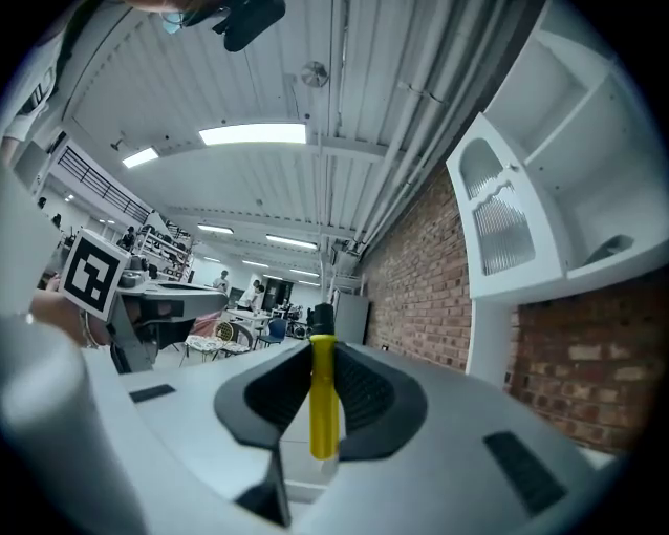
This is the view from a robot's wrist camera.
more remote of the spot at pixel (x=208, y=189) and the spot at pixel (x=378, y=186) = spot at pixel (x=208, y=189)
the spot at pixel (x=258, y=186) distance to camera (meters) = 2.35
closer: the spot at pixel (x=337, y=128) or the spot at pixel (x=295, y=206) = spot at pixel (x=337, y=128)
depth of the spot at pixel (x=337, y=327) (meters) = 2.35
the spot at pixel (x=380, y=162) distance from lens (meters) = 1.52
